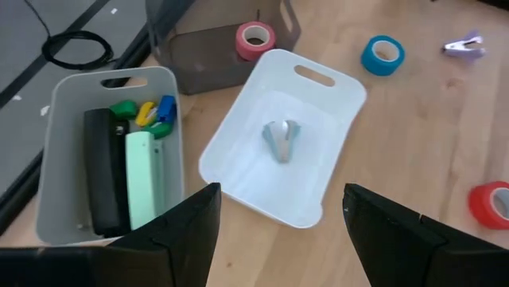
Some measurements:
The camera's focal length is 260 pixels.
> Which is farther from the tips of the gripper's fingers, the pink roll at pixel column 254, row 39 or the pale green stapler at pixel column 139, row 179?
The pink roll.
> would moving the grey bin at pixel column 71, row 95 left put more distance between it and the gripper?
Yes.
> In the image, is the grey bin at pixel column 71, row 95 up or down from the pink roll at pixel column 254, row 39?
Down.
